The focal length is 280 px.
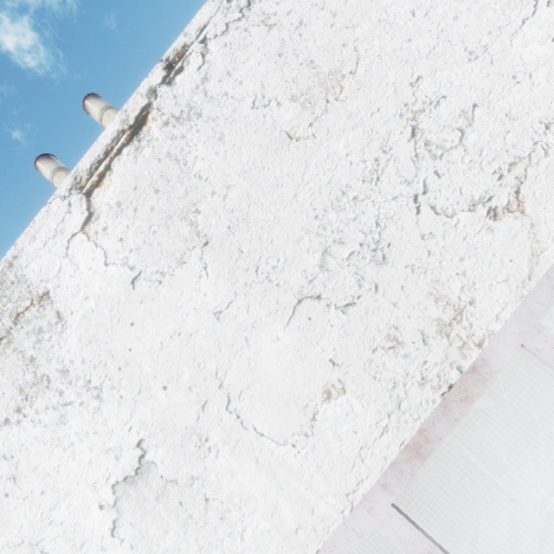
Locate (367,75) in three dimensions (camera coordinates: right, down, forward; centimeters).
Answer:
(58, -129, 177)

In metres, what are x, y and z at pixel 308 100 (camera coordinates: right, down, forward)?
(0.21, -1.15, 1.81)

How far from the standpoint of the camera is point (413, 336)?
1.60 meters

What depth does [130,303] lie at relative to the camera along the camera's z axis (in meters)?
1.83

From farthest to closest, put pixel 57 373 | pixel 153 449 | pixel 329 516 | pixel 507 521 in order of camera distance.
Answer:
1. pixel 507 521
2. pixel 57 373
3. pixel 153 449
4. pixel 329 516

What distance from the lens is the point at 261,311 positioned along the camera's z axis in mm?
1722

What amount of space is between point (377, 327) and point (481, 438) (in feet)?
29.6

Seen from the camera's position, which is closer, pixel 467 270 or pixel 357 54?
pixel 467 270

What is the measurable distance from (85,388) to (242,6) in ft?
9.22

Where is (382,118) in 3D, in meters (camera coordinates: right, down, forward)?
(0.66, -1.00, 1.74)

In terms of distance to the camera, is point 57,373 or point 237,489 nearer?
point 237,489

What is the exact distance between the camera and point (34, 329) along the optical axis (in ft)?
6.25

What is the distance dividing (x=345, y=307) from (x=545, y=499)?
24.8ft

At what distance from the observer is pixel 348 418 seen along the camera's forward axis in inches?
63.1

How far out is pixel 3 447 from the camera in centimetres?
185

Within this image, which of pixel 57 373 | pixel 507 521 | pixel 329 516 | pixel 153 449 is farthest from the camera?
pixel 507 521

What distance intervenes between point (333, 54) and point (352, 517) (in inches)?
112

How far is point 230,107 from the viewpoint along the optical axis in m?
1.87

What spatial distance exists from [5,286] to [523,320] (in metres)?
3.35

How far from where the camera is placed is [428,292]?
1611 millimetres

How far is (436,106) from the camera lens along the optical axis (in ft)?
5.59

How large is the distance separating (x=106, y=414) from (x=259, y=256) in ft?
4.63
